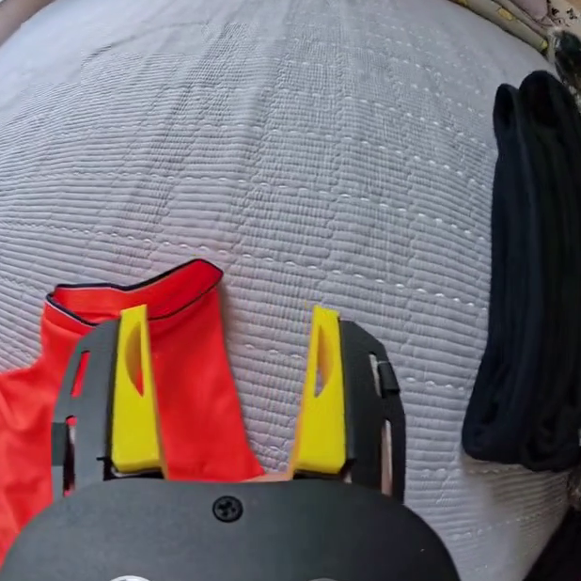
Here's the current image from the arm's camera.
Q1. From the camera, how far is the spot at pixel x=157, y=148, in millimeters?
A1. About 232 millimeters.

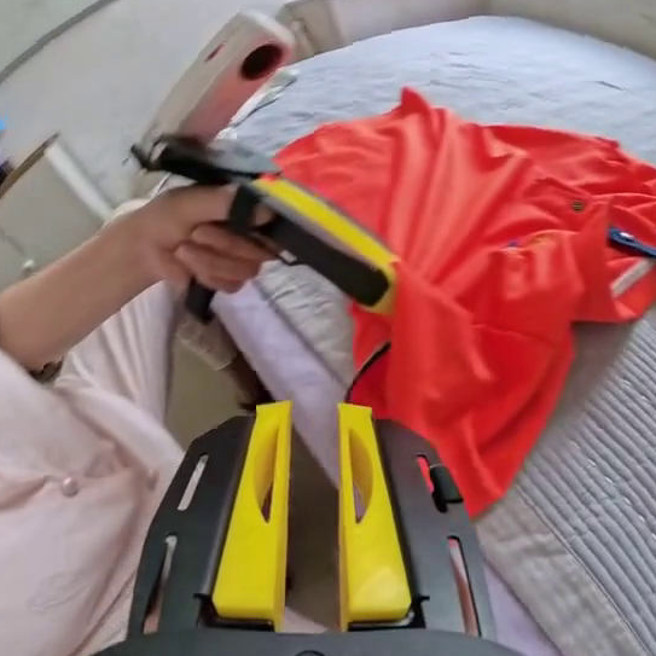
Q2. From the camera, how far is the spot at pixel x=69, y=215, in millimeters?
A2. About 1105 millimeters.

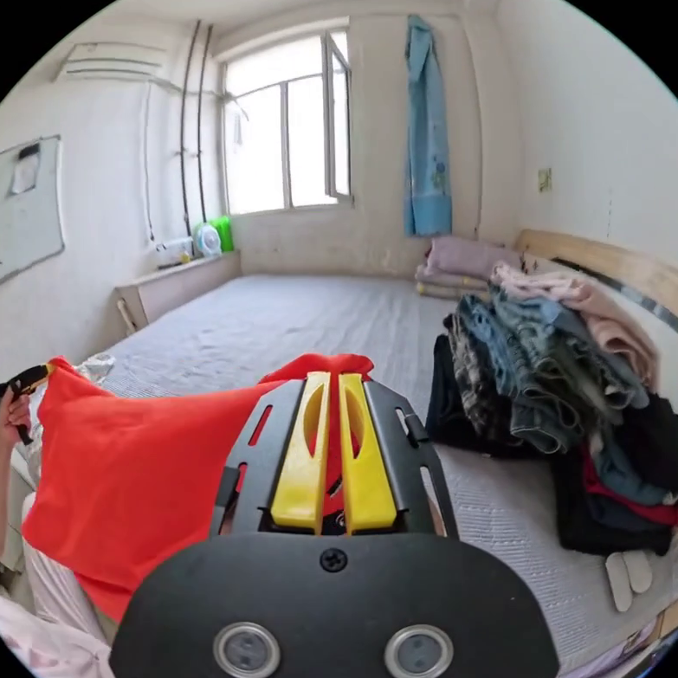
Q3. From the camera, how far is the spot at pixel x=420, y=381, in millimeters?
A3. About 760 millimeters.

